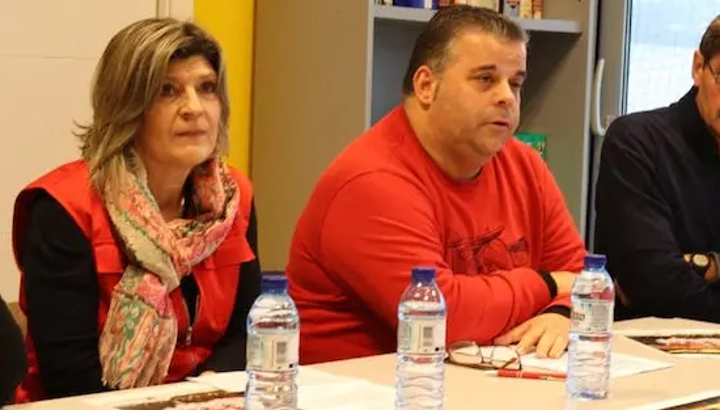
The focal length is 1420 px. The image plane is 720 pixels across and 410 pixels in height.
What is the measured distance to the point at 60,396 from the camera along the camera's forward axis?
2320mm

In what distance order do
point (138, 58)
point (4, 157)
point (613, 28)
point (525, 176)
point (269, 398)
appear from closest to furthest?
1. point (269, 398)
2. point (138, 58)
3. point (525, 176)
4. point (4, 157)
5. point (613, 28)

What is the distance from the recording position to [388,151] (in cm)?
273

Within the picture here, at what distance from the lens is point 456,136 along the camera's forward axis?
2732 mm

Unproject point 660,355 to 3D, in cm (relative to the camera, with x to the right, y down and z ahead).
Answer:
(54, 27, 254)

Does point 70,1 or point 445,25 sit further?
point 70,1

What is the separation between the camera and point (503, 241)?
2812mm

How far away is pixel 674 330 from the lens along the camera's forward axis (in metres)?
2.84

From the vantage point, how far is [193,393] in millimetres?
2097

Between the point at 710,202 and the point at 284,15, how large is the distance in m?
1.36

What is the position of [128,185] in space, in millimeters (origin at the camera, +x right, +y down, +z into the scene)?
(-391, -33, 2413)

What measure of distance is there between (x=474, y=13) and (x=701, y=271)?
0.80 metres

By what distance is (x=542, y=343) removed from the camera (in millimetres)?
2492

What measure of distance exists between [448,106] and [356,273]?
38 centimetres

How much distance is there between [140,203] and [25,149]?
124cm

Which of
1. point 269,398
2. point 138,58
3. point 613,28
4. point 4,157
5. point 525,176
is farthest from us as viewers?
point 613,28

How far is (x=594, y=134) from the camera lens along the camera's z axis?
4.50 m

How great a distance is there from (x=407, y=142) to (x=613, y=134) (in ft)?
2.15

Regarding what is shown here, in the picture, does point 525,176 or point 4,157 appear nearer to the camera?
point 525,176

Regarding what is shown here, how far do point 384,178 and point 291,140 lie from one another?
4.48 feet

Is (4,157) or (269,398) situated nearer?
(269,398)

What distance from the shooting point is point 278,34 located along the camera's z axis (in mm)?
3986

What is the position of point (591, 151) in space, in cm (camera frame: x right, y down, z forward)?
(74, -17, 454)
